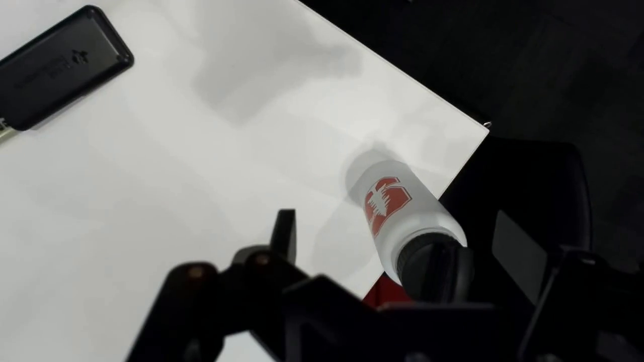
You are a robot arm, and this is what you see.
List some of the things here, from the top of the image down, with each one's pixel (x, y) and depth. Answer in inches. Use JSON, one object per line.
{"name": "black chair", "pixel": [542, 186], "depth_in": 22.6}
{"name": "white water bottle", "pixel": [417, 242], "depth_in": 13.6}

